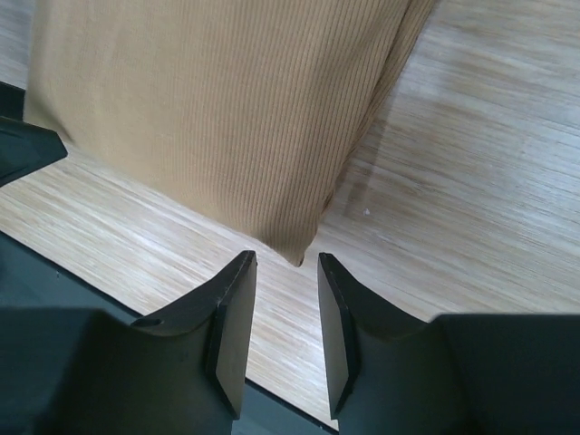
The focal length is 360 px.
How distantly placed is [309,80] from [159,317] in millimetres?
85

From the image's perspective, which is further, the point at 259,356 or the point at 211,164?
the point at 259,356

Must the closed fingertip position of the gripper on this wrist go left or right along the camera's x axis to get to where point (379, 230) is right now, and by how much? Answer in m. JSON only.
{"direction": "right", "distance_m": 0.040}

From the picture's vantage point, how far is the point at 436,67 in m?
0.12

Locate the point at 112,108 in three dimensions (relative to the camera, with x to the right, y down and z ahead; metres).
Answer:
(-0.078, -0.047, 0.153)

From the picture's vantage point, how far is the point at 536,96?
111 mm

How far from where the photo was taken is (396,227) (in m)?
0.15

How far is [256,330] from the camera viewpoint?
0.21 m

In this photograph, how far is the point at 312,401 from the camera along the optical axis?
216 mm

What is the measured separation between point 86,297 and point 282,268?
0.18 meters

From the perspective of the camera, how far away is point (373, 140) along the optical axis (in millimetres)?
137

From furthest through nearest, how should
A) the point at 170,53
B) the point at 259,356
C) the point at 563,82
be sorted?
the point at 259,356
the point at 170,53
the point at 563,82

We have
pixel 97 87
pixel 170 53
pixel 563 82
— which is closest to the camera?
pixel 563 82

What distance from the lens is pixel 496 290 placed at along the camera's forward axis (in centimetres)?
14.1

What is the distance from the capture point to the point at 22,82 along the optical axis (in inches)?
8.24

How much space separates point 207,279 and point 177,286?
1.09 inches

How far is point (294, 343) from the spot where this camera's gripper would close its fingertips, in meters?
0.07

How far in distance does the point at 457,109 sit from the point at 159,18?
0.11 meters

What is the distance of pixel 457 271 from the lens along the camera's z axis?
144 mm

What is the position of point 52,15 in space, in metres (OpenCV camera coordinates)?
(-0.107, -0.090, 0.157)

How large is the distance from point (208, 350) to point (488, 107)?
11.4 cm

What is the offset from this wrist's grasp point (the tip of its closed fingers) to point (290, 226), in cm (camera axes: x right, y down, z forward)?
(0.2, -1.4, -1.0)

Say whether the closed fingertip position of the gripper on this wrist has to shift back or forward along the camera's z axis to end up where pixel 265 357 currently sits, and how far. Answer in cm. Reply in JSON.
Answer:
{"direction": "forward", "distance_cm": 6.8}

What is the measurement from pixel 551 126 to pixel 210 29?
0.12m

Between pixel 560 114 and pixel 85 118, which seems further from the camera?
pixel 85 118

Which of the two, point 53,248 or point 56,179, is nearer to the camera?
point 56,179

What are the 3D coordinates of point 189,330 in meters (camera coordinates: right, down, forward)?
(-0.018, 0.020, 0.063)
